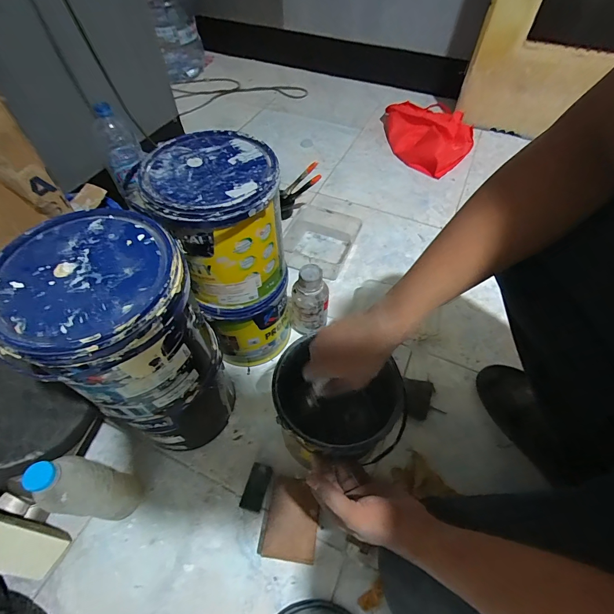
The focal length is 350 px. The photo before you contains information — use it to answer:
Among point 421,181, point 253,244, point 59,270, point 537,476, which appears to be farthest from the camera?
point 421,181

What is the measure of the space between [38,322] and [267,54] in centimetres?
175.6

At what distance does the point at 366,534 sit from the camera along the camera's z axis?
387mm

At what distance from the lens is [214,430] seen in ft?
2.104

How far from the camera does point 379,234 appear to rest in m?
0.951

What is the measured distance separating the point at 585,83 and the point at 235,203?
127.6 centimetres

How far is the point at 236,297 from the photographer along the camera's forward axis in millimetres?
541

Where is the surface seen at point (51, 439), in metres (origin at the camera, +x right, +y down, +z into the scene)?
(-0.342, 0.177, 0.462)

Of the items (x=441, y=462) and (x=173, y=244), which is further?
(x=441, y=462)

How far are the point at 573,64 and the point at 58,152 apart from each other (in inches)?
57.56

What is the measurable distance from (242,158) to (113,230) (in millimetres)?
193

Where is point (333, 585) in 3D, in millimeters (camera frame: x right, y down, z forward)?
(40, 415, 514)

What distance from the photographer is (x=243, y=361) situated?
70.7 centimetres

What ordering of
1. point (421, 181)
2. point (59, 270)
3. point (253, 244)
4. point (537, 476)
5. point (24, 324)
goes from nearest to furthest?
1. point (24, 324)
2. point (59, 270)
3. point (253, 244)
4. point (537, 476)
5. point (421, 181)

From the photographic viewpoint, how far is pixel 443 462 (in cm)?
61.1

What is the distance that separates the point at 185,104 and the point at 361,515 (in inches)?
60.48

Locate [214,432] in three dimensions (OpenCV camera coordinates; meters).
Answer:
(-0.171, 0.233, 0.641)

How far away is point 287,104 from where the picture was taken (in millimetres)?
1406

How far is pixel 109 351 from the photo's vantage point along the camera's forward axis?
313 millimetres

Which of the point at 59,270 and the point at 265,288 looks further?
the point at 265,288

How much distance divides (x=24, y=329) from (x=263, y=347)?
0.414m

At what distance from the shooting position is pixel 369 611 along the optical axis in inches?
19.39

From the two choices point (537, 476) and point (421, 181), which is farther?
point (421, 181)
